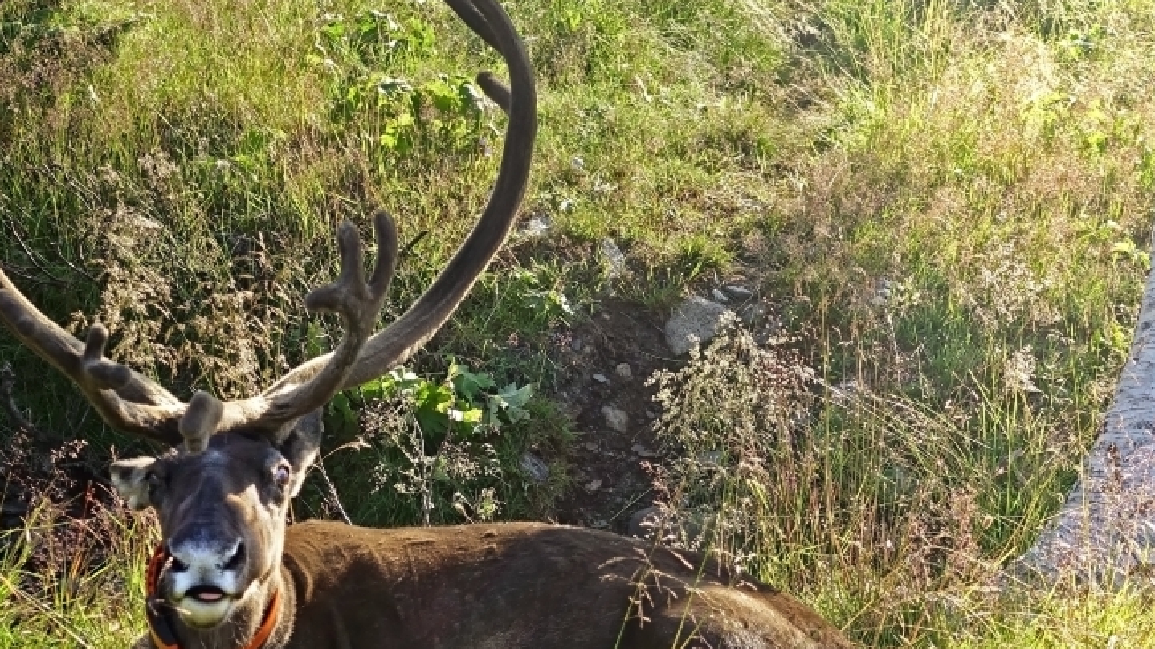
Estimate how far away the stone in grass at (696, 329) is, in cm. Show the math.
Edge pixels: (709, 299), (673, 354)
True size ≈ 29.9 cm
Size in pixels = √((709 - 673)² + (354 - 299)²) = 66 px
Focal length ≈ 1790 px
Depth = focal length × true size / size in pixels = 1790 × 29.9 / 66 = 810.9 cm
